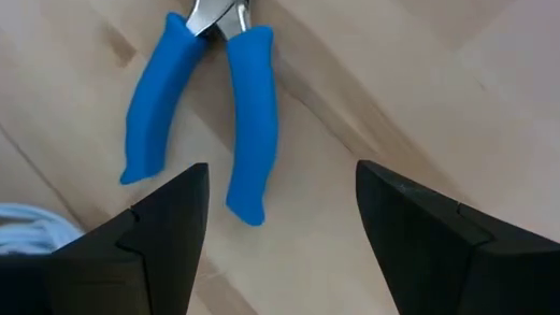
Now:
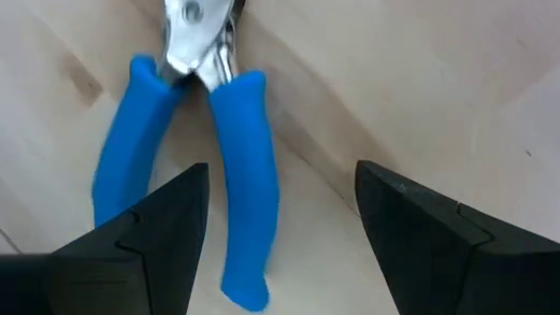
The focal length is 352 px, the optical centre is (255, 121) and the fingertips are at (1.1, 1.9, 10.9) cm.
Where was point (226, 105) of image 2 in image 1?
[239, 52]
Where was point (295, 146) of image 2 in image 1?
[295, 91]
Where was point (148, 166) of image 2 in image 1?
[171, 110]
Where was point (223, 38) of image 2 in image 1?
out of view
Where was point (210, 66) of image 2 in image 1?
[229, 19]
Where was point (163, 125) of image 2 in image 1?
[187, 72]
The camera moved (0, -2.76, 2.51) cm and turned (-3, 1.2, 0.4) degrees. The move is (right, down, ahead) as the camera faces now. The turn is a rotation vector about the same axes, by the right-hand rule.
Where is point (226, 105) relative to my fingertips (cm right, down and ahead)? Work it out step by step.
Match in image 1: (239, 52)
Lens distortion: small
With the camera's turn undone = (239, 52) rotated by (3, -1.2, -0.4) degrees = (231, 33)
Shift in y = 33 - 105 = -72 px
Pixels from centre = 33 - 121 = -88 px
Depth = (focal length · move down - pixels from centre · move ahead) / shift = (352 · (-2.76) - (-88) · 2.51) / (-72) = (-971.52 - (-220.88)) / (-72) = -750.64 / (-72) = 10.4 cm
Right of the camera = (x - centre x) · depth / focal length = (226 - 255) · 10.4 / 352 = -0.9 cm
Down from the camera = (y - centre y) · depth / focal length = (105 - 121) · 10.4 / 352 = -0.5 cm
From the fingertips = (right, down, depth) - fingertips = (-0.9, -0.5, 10.4) - (1.1, 1.9, 10.9) = (-2.0, -2.4, -0.5) cm
Between the fingers? no
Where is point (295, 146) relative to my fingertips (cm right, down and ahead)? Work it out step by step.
Match in image 1: (295, 91)
Lens distortion: small
With the camera's turn undone = (295, 91) rotated by (3, -1.2, -0.4) degrees = (287, 72)
Shift in y = 72 - 146 = -74 px
Pixels from centre = 72 - 121 = -49 px
Depth = (focal length · move down - pixels from centre · move ahead) / shift = (352 · (-2.76) - (-49) · 2.51) / (-74) = (-971.52 - (-122.99)) / (-74) = -848.53 / (-74) = 11.5 cm
Right of the camera = (x - centre x) · depth / focal length = (295 - 255) · 11.5 / 352 = 1.3 cm
Down from the camera = (y - centre y) · depth / focal length = (146 - 121) · 11.5 / 352 = 0.8 cm
From the fingertips = (right, down, depth) - fingertips = (1.3, 0.8, 11.5) - (1.1, 1.9, 10.9) = (0.2, -1.1, 0.6) cm
Between the fingers? maybe
